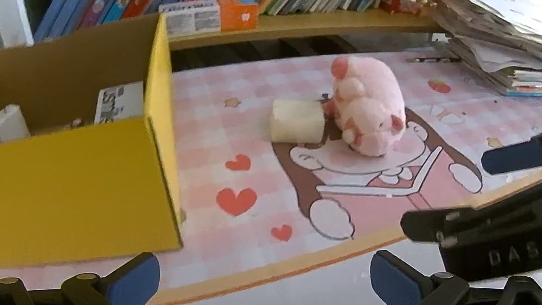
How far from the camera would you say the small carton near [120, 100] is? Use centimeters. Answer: Roughly 34.6 centimeters.
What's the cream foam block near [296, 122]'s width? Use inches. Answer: Roughly 2.2 inches.
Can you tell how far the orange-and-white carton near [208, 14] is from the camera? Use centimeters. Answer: Roughly 47.5 centimeters.
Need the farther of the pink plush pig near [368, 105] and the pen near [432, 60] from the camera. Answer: The pen.
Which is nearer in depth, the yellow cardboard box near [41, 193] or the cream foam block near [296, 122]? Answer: The yellow cardboard box.
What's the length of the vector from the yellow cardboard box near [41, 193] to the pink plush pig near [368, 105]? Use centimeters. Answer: Roughly 28.1 centimeters.
